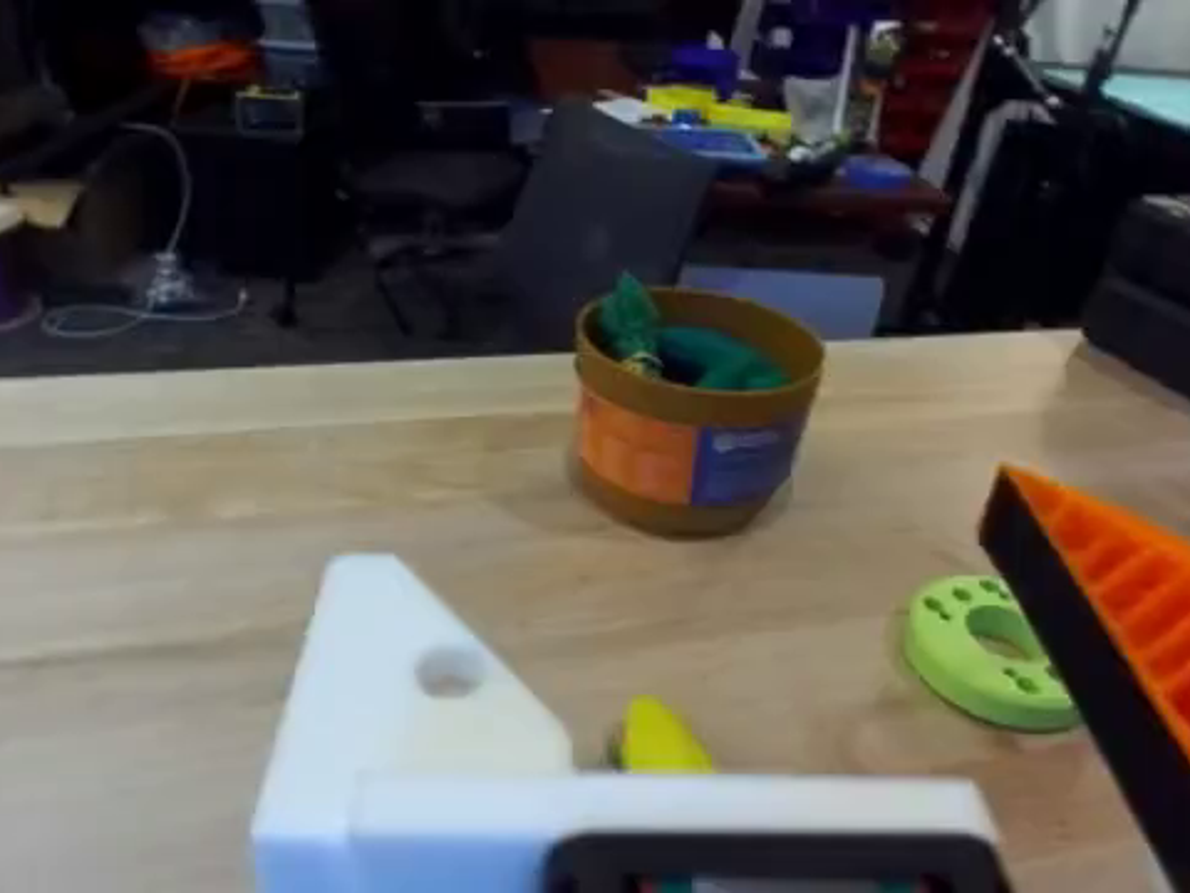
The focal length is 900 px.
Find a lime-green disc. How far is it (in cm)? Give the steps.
Position in the image: (997, 651)
Edges: (932, 580), (1015, 730)
Apparent span = sqrt((1015 - 932)**2 + (730 - 580)**2) = 171 px
Physical span ~ 8.2 cm
Distance from the camera = focal length * physical span / apparent span = 900 * 8.2 / 171 = 43.2 cm
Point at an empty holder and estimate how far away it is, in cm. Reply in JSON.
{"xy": [685, 460], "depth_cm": 46.8}
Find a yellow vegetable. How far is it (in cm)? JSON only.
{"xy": [663, 740], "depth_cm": 34.9}
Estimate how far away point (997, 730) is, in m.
0.40
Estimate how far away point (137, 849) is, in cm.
32.4
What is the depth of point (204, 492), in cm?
50.9
